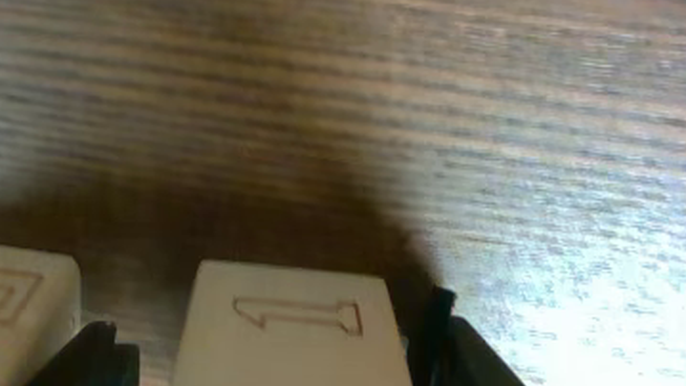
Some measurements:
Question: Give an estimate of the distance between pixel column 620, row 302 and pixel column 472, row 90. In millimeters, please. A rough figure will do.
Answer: 43

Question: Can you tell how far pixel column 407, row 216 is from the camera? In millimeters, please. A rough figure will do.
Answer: 99

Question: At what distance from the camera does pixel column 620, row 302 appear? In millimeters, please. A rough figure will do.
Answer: 107

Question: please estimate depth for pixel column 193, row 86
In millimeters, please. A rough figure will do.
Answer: 87

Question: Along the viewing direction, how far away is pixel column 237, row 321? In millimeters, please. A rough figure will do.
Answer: 84

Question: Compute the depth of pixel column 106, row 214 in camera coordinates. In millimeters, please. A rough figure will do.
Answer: 94

